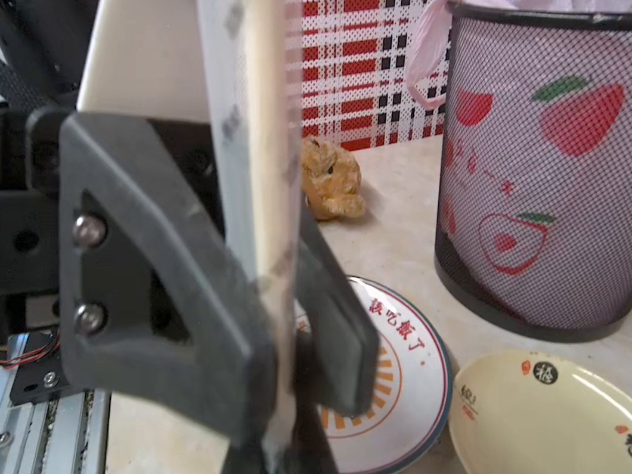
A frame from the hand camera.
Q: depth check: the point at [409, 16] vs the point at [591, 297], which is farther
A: The point at [409, 16], by depth.
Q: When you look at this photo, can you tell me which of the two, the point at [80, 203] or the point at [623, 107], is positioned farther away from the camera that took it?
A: It's the point at [623, 107].
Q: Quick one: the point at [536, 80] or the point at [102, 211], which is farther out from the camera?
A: The point at [536, 80] is further away.
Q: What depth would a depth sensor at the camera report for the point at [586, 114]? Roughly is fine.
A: I'd say 12 inches.
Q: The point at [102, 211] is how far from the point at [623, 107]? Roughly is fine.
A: About 13 inches apart.
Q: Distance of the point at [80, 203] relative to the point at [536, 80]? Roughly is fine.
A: approx 12 inches
